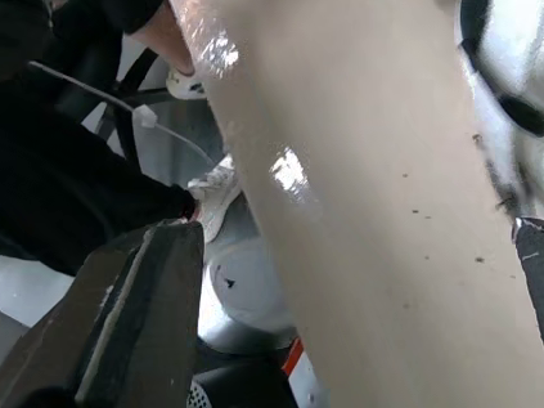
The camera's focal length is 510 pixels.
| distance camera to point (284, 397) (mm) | 317 |
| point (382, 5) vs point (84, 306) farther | point (382, 5) |
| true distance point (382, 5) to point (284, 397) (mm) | 238 |
